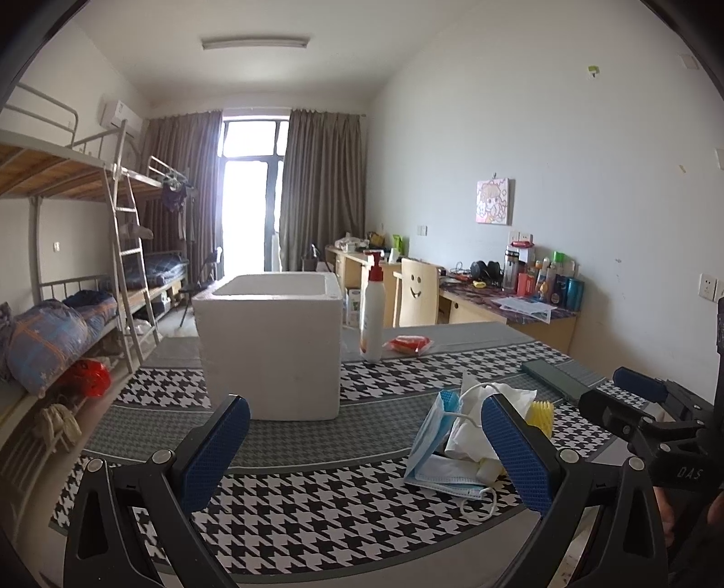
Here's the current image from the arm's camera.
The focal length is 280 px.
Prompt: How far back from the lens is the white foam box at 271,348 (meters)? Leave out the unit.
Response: 0.301

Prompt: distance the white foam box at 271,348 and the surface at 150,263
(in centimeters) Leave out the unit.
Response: 352.6

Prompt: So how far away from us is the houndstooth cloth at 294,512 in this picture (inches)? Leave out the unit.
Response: 7.5

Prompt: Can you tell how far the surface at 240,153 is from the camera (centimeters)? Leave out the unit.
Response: 338.5

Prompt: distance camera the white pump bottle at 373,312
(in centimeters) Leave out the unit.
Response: 49.8

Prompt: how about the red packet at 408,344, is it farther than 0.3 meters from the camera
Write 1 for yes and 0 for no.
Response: 1

